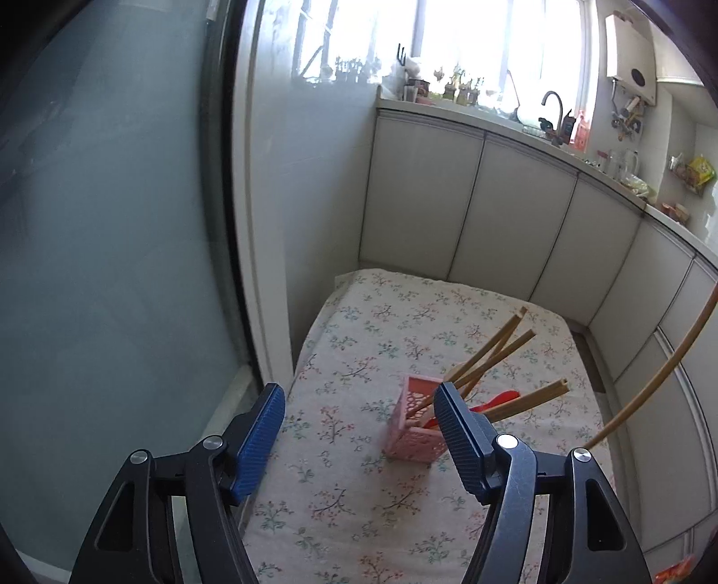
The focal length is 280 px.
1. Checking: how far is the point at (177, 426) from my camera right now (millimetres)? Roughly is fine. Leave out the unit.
170
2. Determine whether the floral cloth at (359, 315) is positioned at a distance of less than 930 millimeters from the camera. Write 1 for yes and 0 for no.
1
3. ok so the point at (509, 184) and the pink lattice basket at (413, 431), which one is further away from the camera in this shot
point at (509, 184)
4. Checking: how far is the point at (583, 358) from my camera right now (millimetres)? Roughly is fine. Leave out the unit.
972
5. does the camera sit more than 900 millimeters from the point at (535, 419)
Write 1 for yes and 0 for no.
0
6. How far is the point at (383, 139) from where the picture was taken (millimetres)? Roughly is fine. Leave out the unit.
876
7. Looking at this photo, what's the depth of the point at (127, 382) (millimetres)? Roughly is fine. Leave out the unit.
122
